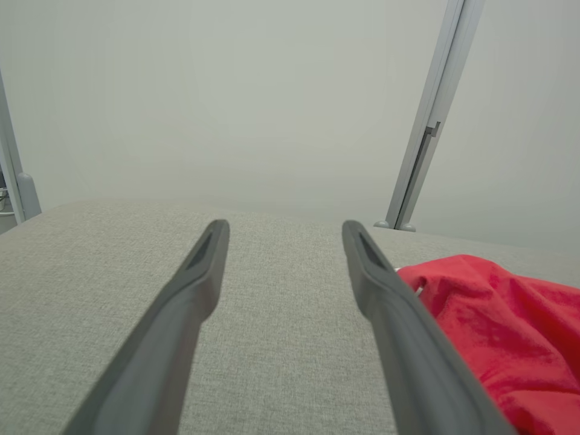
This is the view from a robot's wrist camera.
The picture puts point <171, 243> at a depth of 0.359 meters.
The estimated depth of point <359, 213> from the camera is 0.762 meters.
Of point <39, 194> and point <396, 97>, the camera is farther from point <39, 194>.
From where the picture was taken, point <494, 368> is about 0.216 meters away.
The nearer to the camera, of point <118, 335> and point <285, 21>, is point <118, 335>.
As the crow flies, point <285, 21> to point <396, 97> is 0.279 meters.
